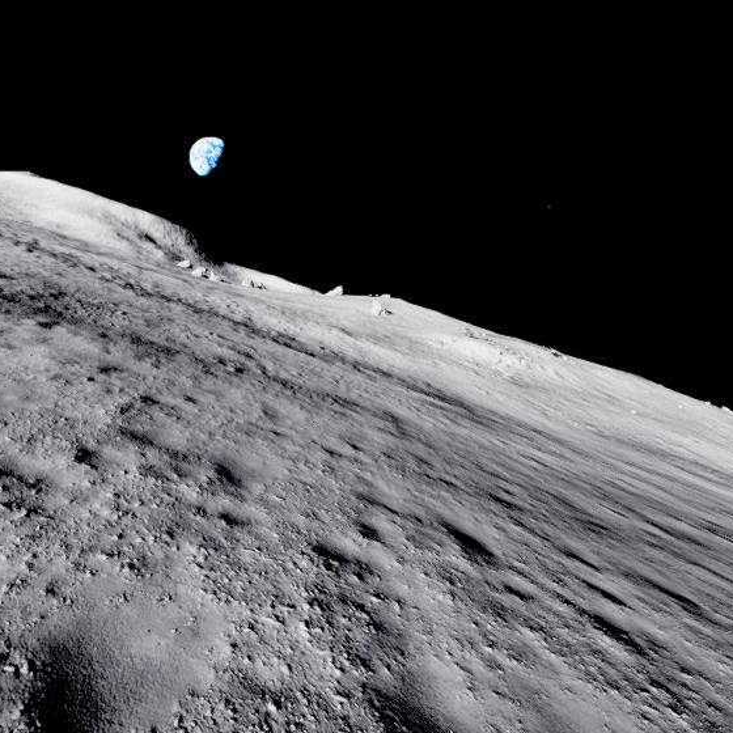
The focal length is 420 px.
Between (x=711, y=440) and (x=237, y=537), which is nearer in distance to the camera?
(x=237, y=537)

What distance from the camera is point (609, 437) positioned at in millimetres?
31999

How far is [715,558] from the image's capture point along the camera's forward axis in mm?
10867

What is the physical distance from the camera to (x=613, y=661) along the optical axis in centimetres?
503

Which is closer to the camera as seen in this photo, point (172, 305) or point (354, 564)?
point (354, 564)

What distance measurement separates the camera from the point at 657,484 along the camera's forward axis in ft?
64.7

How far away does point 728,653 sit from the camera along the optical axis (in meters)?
6.08

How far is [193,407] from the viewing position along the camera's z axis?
947 cm

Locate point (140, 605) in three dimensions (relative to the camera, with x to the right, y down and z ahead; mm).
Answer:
(-1987, 2109, 3716)

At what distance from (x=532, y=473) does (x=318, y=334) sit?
29611 millimetres

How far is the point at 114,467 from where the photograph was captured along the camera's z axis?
231 inches

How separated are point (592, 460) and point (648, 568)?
13522mm

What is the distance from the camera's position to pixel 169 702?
2.96 metres

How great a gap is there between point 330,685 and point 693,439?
49644mm

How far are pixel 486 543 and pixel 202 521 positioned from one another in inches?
186

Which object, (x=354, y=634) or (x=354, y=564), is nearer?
(x=354, y=634)

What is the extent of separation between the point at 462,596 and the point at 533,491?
23.3 feet

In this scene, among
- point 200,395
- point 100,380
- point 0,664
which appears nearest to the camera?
point 0,664

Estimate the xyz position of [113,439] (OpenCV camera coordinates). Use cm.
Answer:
(-402, 116, 672)

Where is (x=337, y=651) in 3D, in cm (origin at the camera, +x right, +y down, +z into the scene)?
(-27, 264, 388)

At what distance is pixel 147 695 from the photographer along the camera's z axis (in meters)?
2.96

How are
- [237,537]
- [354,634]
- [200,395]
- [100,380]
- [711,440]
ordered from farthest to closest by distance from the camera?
[711,440]
[200,395]
[100,380]
[237,537]
[354,634]

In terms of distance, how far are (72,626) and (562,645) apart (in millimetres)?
5147
